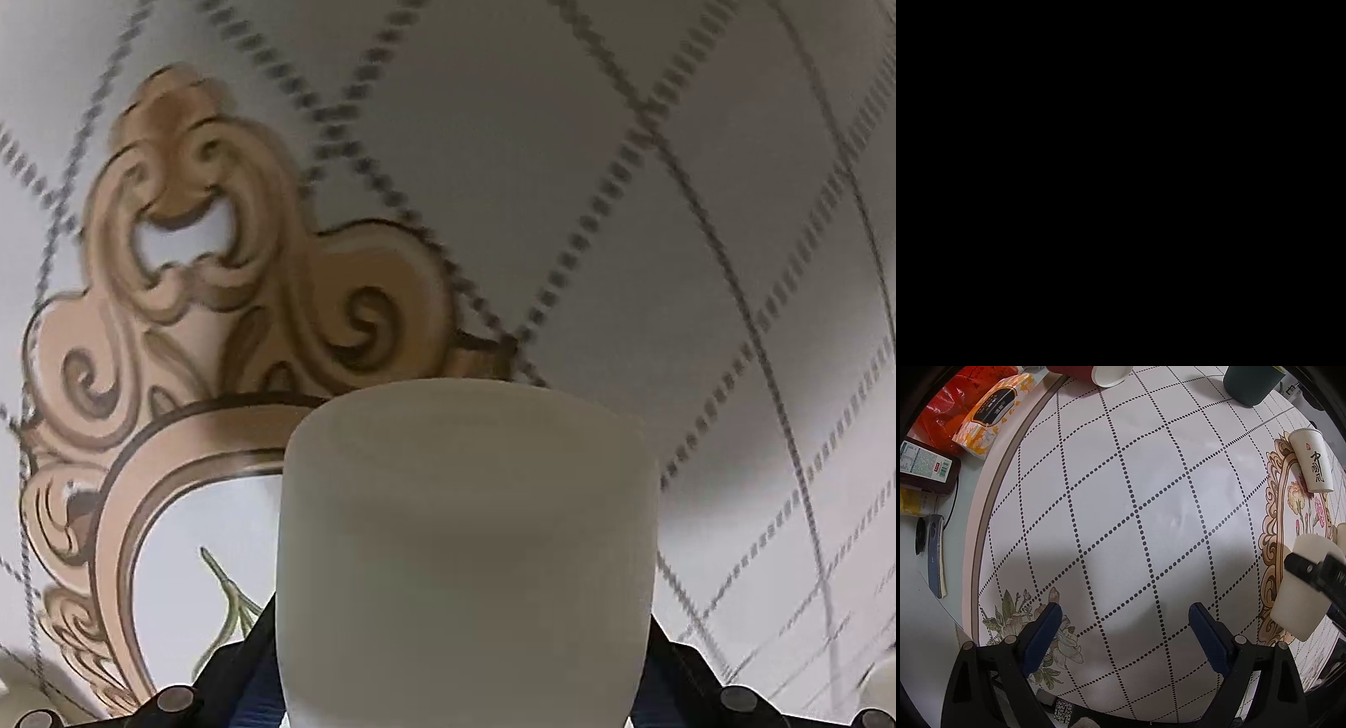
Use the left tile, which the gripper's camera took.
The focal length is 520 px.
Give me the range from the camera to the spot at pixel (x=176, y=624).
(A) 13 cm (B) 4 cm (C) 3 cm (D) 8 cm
A
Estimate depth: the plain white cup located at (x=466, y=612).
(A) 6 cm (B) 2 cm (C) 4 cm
A
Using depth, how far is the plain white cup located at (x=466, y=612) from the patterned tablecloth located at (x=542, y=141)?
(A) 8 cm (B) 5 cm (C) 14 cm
A
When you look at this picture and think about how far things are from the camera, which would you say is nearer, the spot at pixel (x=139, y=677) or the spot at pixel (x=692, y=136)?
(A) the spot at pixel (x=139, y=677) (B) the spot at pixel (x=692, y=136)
B
